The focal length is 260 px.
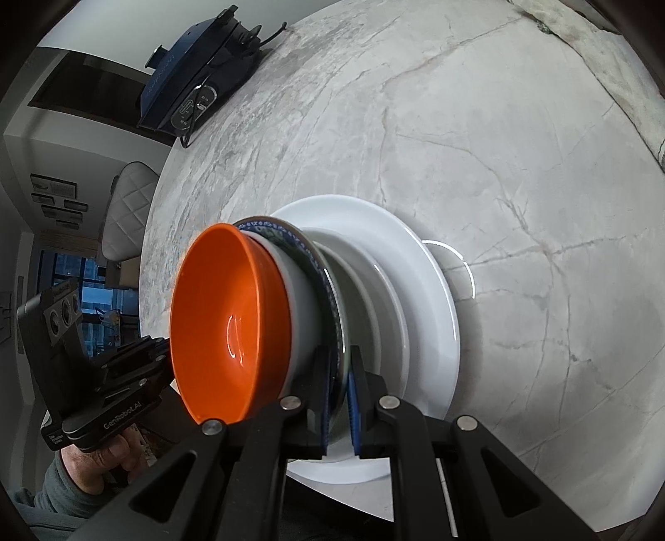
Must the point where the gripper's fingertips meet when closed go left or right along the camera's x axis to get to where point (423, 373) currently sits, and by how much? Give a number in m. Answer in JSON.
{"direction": "right", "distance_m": 0.049}

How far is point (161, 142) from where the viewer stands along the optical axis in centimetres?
161.1

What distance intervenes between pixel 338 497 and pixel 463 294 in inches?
7.81

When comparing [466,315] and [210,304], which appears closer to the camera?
[466,315]

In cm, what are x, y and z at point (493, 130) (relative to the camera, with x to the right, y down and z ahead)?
(11.6, -11.5, 13.2)

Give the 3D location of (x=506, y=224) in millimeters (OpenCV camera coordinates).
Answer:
(107, -39, 128)

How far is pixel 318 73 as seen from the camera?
0.246m

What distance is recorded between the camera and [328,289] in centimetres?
11.0

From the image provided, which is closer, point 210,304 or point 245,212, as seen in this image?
point 210,304

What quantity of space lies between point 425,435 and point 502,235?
0.415 ft

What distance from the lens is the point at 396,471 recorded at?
53 millimetres

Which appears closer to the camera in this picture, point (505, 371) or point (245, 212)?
point (505, 371)

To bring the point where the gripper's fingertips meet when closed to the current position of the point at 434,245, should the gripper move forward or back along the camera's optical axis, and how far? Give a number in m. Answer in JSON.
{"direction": "forward", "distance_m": 0.026}

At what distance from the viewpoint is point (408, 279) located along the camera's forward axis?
14.2 cm

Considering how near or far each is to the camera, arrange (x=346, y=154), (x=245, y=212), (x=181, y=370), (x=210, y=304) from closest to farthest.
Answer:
(x=181, y=370)
(x=210, y=304)
(x=346, y=154)
(x=245, y=212)

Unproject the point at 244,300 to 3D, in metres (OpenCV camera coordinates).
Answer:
(-0.058, 0.008, 0.159)

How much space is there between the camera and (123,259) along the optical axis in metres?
0.819

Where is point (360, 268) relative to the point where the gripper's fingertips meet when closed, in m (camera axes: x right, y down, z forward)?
(0.015, -0.048, 0.024)

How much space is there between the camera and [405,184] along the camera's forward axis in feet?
0.558

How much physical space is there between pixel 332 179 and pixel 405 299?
128mm

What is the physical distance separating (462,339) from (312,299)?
95 mm

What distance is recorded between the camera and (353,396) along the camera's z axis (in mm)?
86

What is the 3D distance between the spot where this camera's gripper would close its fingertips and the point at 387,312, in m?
0.039

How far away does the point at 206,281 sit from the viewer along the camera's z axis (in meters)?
0.159

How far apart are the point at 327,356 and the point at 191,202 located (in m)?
0.416

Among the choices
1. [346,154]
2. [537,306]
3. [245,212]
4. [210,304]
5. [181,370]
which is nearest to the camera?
[537,306]

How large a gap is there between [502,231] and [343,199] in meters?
0.108
